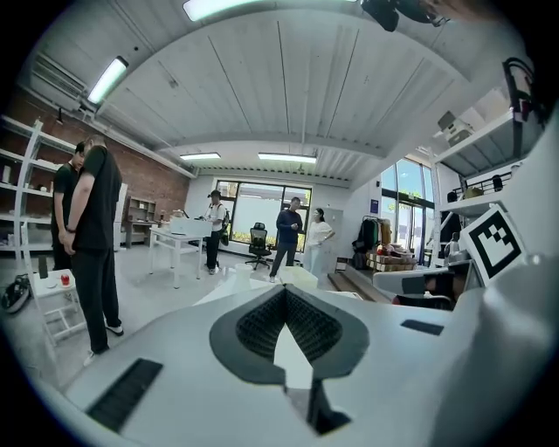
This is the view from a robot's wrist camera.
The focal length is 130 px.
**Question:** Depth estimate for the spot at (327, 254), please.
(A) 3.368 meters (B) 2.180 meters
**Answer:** A

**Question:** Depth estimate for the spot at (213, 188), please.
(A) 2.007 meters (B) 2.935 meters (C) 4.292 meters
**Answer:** C

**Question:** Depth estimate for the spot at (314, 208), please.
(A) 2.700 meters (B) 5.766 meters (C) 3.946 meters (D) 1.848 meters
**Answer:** C

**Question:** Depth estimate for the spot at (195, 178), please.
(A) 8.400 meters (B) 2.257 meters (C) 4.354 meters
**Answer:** C

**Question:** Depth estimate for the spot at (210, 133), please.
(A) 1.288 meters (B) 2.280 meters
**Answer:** B

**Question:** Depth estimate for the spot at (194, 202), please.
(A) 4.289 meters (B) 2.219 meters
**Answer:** A

